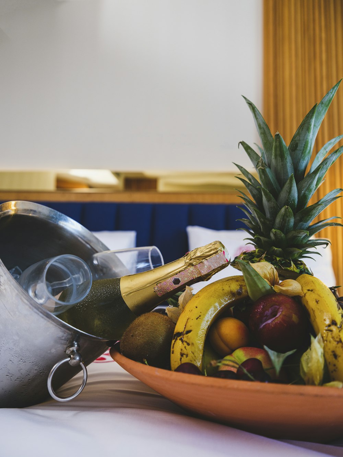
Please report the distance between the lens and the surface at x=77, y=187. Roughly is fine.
approximately 2.5 metres
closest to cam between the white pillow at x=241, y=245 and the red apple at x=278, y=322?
the red apple
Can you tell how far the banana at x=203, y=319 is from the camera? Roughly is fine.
approximately 0.5 metres
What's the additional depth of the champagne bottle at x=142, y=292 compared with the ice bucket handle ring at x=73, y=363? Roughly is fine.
approximately 0.1 metres
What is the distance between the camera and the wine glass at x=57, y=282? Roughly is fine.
approximately 0.6 metres
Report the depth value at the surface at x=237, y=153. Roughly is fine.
approximately 2.4 metres
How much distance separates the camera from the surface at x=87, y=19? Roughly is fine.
approximately 2.6 metres
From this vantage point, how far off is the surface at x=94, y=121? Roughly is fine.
approximately 2.5 metres
